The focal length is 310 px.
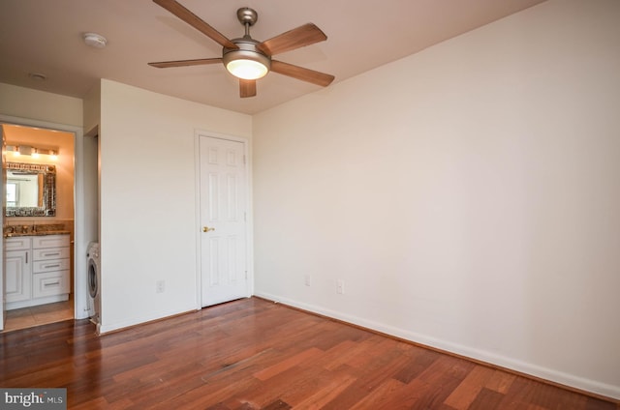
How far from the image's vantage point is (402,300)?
2.75 m

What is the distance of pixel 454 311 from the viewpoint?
2.45m

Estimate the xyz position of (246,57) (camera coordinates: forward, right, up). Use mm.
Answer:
(1871, -381, 887)

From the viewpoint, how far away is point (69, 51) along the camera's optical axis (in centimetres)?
250

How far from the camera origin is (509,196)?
86.0 inches

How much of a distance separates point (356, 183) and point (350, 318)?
1.37 meters

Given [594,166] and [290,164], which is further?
[290,164]

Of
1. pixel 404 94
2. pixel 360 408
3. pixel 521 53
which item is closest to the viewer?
pixel 360 408

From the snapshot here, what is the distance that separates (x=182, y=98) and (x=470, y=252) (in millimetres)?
3339

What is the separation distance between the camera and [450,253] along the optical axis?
2461 mm

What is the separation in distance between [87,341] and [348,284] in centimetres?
246

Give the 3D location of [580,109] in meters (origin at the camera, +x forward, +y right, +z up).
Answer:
(1.93, 1.67, 0.59)

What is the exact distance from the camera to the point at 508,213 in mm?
2189

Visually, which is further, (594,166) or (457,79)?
(457,79)

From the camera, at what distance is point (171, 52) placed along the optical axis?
2539mm

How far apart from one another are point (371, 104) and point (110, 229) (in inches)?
111

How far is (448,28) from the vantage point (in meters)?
2.30

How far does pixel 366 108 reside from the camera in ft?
9.88

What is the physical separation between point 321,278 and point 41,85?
347 cm

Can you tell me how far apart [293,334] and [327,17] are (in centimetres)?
263

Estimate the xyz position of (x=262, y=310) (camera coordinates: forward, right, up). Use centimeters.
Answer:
(359, -55, -122)

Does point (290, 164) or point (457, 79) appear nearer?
point (457, 79)

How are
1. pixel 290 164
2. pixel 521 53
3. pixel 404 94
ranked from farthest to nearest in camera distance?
pixel 290 164
pixel 404 94
pixel 521 53
